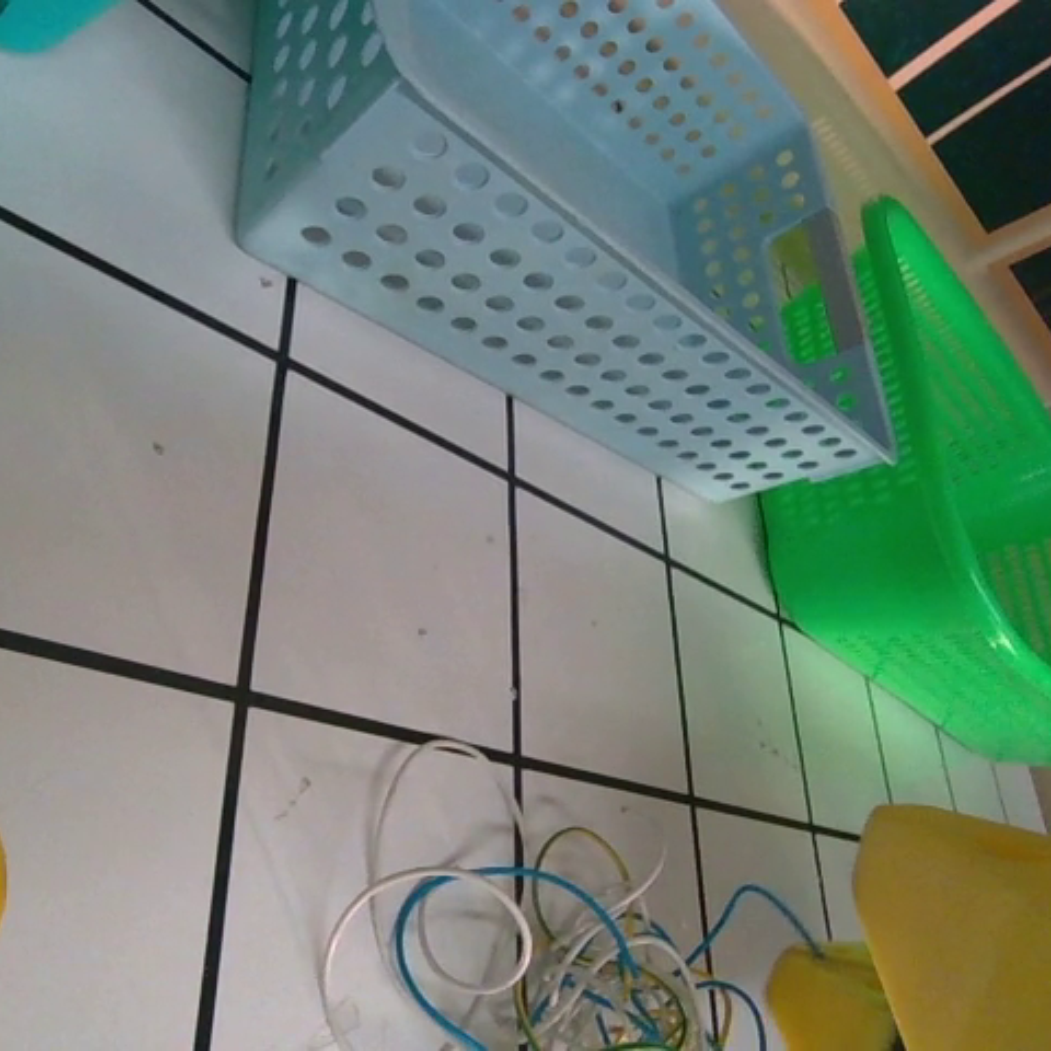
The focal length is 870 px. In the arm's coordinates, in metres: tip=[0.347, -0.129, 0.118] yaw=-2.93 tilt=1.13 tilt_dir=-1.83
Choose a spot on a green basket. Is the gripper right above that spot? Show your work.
Green basket: at (955, 574)
Where the gripper would land: (29, 895)
Error right in the image ~ 0.303 m
Error up in the image ~ 0.128 m
Image right, in the arm's axes = (cos(yaw), sin(yaw)) = (cos(-2.93), sin(-2.93)) = (-0.978, -0.210)
Image up, in the arm's axes = (-sin(yaw), cos(yaw)) = (0.210, -0.978)
Move = error right * image right + error up * image up = 0.303 * (-0.978, -0.210) + 0.128 * (0.210, -0.978) = (-0.269, -0.189) m
New position = tip + move = (0.347, -0.129) + (-0.269, -0.189) = (0.078, -0.318) m
Length of the move = sqrt((-0.269)**2 + (-0.189)**2) = 0.329 m
Lined up (within 0.02 m)? 0.329 >= 0.02, so no
